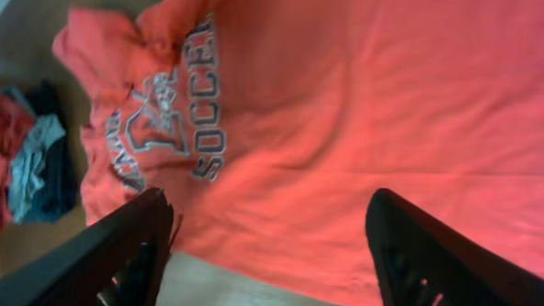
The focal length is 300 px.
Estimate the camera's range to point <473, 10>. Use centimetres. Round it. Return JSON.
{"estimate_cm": 22}
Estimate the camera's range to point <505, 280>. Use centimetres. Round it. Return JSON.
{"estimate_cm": 5}
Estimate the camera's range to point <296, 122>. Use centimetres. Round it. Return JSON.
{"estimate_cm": 30}
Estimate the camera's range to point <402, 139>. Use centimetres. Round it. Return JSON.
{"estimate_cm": 25}
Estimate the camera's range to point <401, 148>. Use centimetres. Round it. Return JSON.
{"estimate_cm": 25}
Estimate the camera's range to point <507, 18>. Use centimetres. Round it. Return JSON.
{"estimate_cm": 21}
